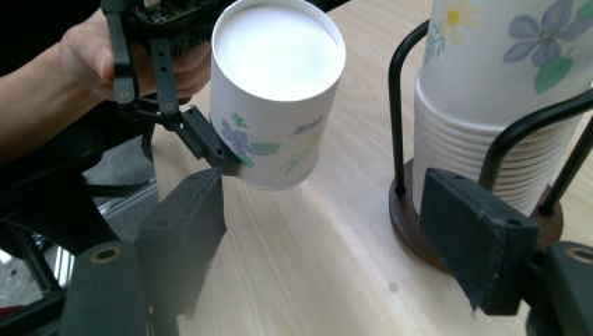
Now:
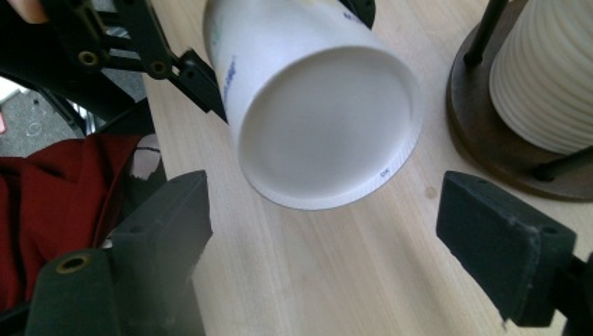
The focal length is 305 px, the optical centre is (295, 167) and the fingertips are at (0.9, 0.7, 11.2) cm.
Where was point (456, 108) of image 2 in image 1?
[396, 222]
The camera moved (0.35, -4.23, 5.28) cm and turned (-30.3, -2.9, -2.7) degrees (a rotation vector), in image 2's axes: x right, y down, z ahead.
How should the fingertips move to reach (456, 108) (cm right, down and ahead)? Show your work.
Same point in image 1: (396, 222)
Lens distortion: small
Corrected for the turn = (396, 222) rotated by (30.3, 2.9, 2.7) degrees = (420, 61)
Shift in y = 61 - 108 = -47 px
Pixels from centre = 61 - 167 = -106 px
Depth = (focal length * move down - pixels from centre * move ahead) / shift = (305 * (-4.23) - (-106) * 5.28) / (-47) = (-1290.15 - (-559.68)) / (-47) = -730.47 / (-47) = 15.5 cm
Right of the camera = (x - centre x) * depth / focal length = (456 - 295) * 15.5 / 305 = 8.2 cm
Down from the camera = (y - centre y) * depth / focal length = (108 - 167) * 15.5 / 305 = -3.0 cm
From the fingertips = (right, down, depth) - fingertips = (8.2, -3.0, 15.5) - (0.9, 0.7, 11.2) = (7.3, -3.7, 4.3) cm
Would closing now pinch that exact spot? no
